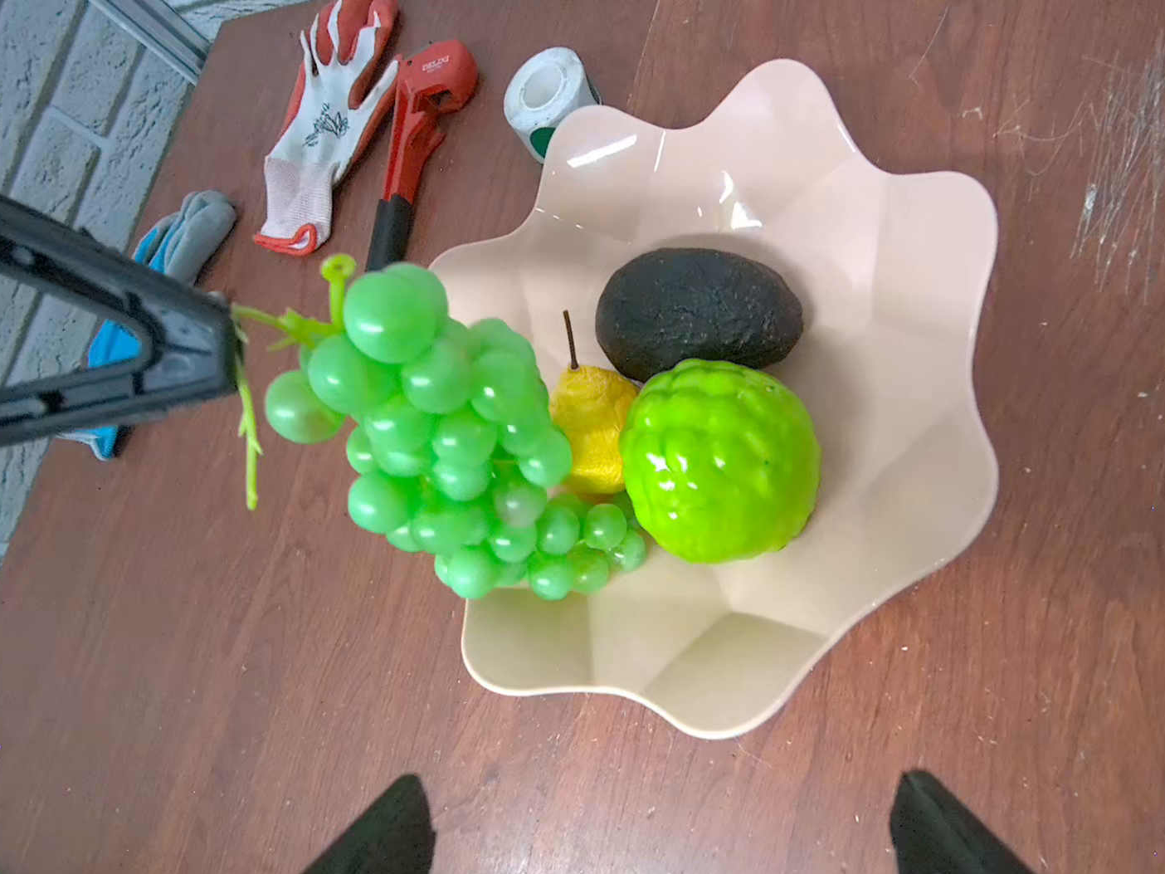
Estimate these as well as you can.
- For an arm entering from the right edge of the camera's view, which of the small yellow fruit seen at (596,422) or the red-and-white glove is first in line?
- The small yellow fruit.
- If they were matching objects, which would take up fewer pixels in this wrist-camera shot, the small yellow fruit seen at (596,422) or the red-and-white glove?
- The red-and-white glove.
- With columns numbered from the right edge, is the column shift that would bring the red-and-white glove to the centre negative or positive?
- Negative.
